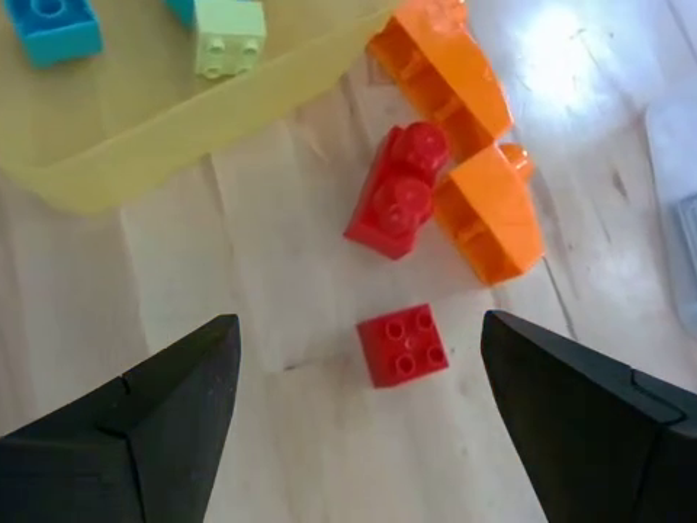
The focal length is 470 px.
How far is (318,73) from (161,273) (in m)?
0.12

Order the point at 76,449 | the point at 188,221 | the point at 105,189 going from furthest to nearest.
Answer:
the point at 188,221, the point at 105,189, the point at 76,449

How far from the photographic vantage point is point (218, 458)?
3.61 inches

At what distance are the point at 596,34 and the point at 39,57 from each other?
1.198 ft

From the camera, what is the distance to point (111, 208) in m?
0.21

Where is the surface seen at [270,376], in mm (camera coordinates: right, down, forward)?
(-35, 52, 212)

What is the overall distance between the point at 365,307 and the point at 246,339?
6.1 cm

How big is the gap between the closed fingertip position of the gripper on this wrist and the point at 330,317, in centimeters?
12.0

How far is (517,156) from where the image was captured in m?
0.26

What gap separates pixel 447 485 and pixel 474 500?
0.60 inches

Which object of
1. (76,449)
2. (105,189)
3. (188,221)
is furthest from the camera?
(188,221)

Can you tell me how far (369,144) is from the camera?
26.3cm

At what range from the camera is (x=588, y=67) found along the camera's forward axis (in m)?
0.34

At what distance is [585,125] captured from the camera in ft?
1.07

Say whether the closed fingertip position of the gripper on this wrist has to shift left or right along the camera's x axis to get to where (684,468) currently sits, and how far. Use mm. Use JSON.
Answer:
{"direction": "right", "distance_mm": 34}

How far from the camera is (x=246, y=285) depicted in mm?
219

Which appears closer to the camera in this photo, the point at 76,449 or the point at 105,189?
the point at 76,449

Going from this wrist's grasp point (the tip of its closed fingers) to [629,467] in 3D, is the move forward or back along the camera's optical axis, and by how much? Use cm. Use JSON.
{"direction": "back", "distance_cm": 4.4}

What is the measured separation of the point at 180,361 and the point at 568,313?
25.1cm

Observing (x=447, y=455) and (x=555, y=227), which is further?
(x=555, y=227)

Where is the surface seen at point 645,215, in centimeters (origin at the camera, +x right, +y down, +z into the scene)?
(19.6, -3.0, 32.0)

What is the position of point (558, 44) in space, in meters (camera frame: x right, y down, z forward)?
(0.149, -0.154, 0.340)

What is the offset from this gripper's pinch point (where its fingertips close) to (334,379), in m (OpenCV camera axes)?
(-0.012, 0.037, 0.111)

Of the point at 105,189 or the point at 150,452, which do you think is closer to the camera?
the point at 150,452

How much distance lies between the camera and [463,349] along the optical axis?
0.25m

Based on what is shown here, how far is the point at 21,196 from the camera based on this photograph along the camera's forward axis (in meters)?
0.20
